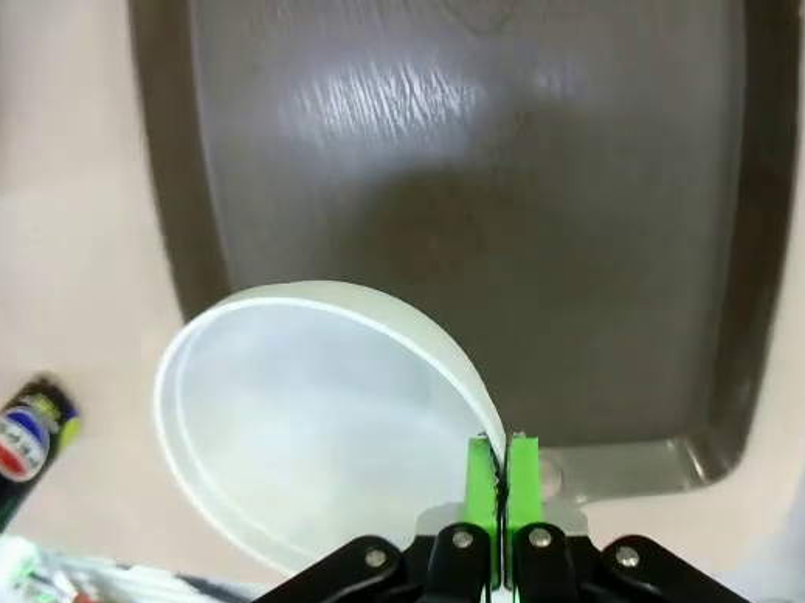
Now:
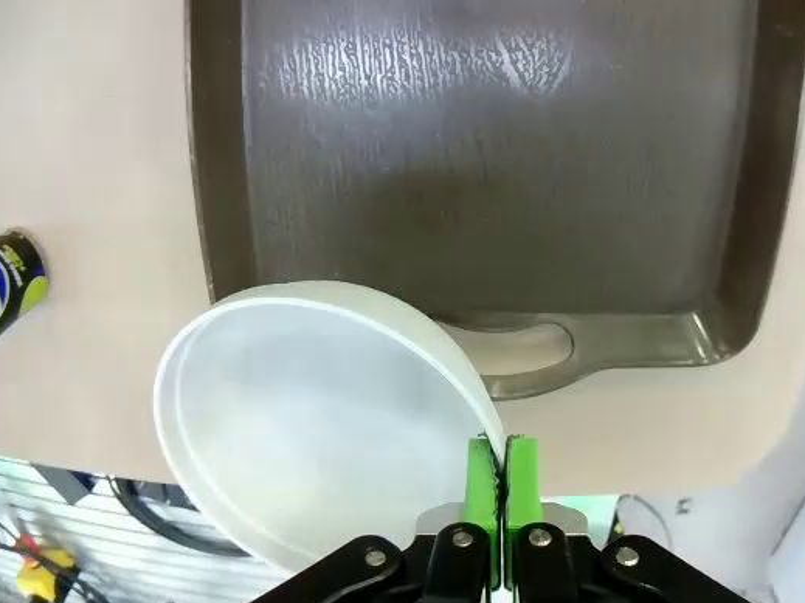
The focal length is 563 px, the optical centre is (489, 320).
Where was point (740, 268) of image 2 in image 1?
[724, 395]
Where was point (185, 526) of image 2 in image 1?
[229, 588]
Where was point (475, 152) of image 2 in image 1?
[453, 315]
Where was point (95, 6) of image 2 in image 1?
[78, 181]
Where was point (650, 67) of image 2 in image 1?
[622, 216]
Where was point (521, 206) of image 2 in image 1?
[503, 359]
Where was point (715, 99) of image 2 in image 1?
[693, 238]
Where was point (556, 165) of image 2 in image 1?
[533, 320]
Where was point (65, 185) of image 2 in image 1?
[84, 340]
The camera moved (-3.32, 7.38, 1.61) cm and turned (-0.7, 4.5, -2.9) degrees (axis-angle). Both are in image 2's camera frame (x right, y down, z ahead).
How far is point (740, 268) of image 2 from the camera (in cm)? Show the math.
In image 1: (724, 395)
Lens distortion: too large to triangulate
Depth by eye: about 29.1 cm
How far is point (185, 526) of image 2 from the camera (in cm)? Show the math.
In image 1: (229, 588)
Lens distortion: too large to triangulate
Depth by eye: about 57.3 cm
